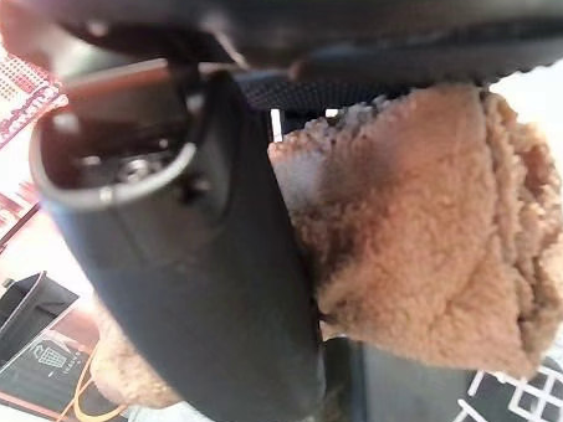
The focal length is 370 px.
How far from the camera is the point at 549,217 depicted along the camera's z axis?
7.0cm

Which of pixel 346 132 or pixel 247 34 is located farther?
pixel 346 132

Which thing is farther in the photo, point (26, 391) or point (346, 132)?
point (26, 391)

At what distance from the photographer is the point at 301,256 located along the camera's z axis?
80mm

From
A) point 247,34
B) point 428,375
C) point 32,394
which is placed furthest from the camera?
point 32,394

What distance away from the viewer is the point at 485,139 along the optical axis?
66 mm

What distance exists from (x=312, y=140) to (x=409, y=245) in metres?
0.030

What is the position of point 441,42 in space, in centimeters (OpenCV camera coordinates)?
(2.3, -2.5, 5.3)

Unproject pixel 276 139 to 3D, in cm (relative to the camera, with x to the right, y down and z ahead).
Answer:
(-0.1, -1.7, 8.9)

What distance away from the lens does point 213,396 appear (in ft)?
0.265

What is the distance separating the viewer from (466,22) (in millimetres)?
50

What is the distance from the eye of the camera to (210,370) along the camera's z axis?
0.076 m

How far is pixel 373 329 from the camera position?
0.076 m

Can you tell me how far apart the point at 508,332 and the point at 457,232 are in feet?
0.069

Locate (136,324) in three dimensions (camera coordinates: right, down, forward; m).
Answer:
(-0.025, 0.019, 0.068)

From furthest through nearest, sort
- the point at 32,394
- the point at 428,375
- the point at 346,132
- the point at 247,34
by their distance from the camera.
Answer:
the point at 32,394, the point at 428,375, the point at 346,132, the point at 247,34

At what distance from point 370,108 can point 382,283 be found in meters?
0.035

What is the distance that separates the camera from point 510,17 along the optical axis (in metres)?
0.048

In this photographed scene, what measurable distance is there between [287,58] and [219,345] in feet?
0.172

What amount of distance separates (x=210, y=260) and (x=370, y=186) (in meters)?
0.034

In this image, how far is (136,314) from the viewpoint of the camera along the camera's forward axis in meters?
0.066

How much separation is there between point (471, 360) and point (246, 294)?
0.150 ft
